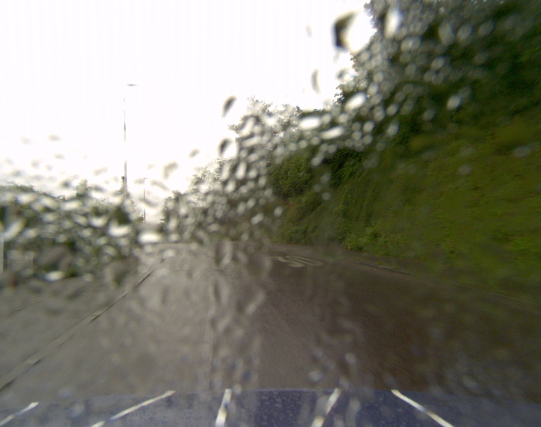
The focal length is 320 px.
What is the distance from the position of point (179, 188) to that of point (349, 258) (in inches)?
2562

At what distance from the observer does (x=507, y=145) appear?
10187 mm

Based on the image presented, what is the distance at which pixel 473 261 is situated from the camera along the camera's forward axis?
8.99 meters

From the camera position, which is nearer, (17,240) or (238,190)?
(17,240)

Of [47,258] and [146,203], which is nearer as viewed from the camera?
[47,258]

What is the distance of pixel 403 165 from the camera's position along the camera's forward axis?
15.0 meters

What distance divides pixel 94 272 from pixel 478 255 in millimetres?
11149

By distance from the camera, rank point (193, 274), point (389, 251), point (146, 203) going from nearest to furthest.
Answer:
point (193, 274) < point (389, 251) < point (146, 203)

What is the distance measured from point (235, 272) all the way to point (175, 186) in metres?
66.0

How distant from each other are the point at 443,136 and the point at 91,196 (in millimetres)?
15017

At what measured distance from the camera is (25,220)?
1358 cm

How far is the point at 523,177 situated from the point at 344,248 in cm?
820

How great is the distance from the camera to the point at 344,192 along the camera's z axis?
19201 millimetres

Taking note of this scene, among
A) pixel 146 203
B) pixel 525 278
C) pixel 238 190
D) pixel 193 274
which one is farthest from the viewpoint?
pixel 238 190

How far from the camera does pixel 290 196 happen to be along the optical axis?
2935 centimetres

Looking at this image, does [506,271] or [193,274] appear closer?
[506,271]

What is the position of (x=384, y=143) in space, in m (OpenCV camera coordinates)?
(5.26, -3.34, 16.61)

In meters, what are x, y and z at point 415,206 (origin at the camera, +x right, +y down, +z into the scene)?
(5.18, -0.22, 12.75)

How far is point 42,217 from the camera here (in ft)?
45.3

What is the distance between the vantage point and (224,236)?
142 feet

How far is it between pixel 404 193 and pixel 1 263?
652 inches

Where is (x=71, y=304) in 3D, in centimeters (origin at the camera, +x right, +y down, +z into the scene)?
(-432, 194, 638)

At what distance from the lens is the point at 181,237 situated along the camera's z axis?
234 feet
